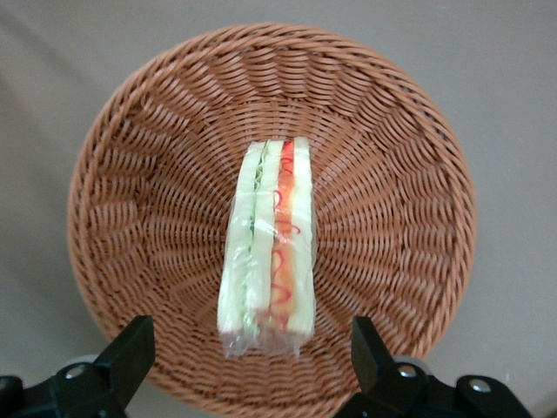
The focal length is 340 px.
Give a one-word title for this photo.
Lunch
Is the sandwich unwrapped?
No, it is in clear plastic wrapping.
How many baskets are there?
There is one basket.
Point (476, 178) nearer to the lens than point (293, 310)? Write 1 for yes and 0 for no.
0
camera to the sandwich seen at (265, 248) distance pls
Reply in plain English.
Along the camera's viewing axis, the sandwich seen at (265, 248) is 0.193 m out.
